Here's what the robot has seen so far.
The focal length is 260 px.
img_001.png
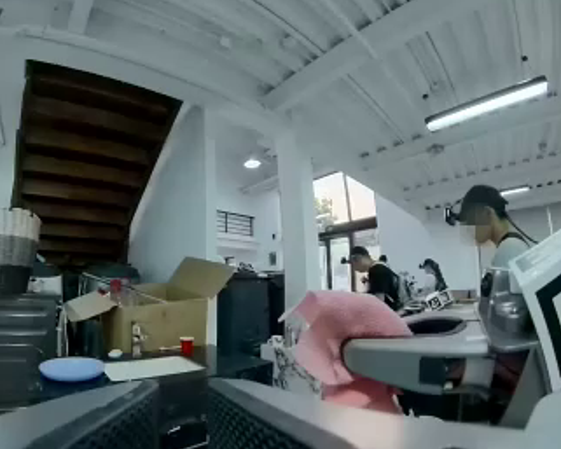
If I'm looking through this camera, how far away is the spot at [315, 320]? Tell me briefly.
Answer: 0.7 feet.
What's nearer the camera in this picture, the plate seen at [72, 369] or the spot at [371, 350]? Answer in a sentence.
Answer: The closer one is the spot at [371, 350].
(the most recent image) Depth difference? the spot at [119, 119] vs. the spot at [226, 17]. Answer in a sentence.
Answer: The spot at [119, 119] is 1.2 feet farther back.
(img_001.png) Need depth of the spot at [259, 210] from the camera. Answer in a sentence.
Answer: The camera is 18.6 feet from the spot at [259, 210].
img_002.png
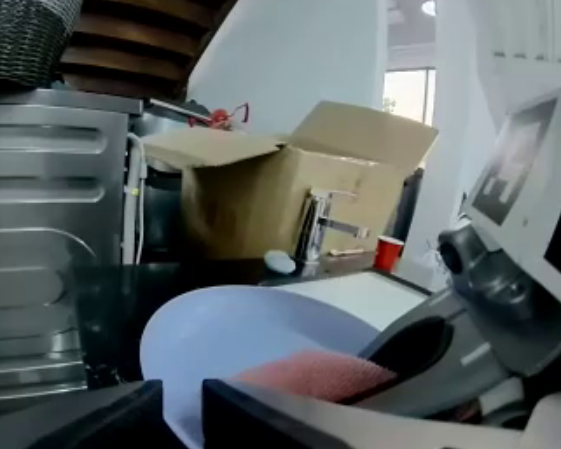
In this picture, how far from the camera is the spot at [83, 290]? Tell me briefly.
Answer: Maybe 0.9 feet.
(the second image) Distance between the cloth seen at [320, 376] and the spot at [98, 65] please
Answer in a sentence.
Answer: It's about 7.7 feet.
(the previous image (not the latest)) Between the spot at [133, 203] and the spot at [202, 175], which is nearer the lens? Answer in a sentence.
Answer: It's the spot at [202, 175].
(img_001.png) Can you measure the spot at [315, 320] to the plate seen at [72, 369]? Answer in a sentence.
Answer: It's about 3.3 feet.
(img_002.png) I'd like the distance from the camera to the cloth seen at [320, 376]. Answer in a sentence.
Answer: It's about 0.4 feet away.
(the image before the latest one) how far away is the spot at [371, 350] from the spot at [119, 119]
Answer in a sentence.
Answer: It's about 8.1 feet.
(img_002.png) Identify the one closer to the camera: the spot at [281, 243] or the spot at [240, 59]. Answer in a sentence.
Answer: The spot at [281, 243] is closer to the camera.
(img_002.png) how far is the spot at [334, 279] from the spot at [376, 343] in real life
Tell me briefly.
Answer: Approximately 1.5 feet.
